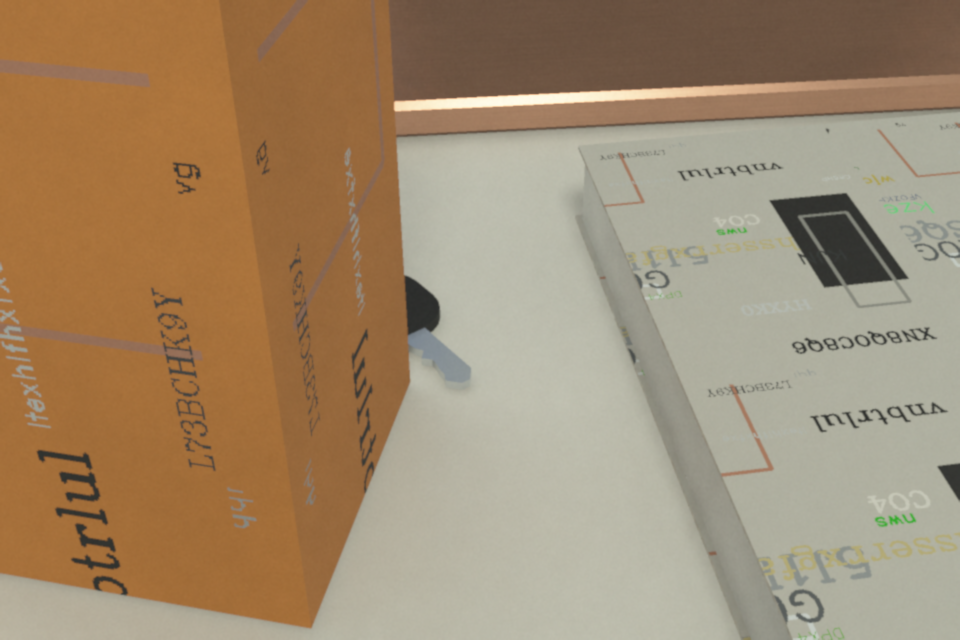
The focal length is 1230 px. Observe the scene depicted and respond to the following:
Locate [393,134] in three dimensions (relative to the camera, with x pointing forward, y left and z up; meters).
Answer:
(0.241, 0.017, 0.036)

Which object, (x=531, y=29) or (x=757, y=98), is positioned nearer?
(x=757, y=98)

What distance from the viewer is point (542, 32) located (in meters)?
0.402

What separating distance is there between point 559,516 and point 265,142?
0.111 meters

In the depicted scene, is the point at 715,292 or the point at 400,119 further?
the point at 400,119

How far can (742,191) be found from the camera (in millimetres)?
305

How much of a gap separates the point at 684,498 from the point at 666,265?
56 millimetres

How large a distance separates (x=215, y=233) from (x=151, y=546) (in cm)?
7.5

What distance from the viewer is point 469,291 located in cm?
31.2

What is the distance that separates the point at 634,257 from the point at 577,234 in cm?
5.0

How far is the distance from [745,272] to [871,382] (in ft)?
0.139

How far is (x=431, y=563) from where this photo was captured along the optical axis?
0.793ft

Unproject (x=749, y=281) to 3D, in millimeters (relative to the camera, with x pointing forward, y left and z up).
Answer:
(276, -60, 9)

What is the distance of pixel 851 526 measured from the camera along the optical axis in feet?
0.715

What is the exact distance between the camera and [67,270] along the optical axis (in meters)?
0.186

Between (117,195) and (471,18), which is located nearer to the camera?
(117,195)

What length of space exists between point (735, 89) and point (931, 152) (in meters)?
0.071

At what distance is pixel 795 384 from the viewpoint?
0.248 metres

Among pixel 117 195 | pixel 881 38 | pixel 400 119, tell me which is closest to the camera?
pixel 117 195

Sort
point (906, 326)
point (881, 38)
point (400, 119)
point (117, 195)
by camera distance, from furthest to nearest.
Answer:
point (881, 38)
point (400, 119)
point (906, 326)
point (117, 195)

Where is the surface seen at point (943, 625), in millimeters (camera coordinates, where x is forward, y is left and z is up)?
(201, -76, -50)

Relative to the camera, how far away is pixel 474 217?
338 millimetres

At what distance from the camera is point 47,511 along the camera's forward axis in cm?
22.4
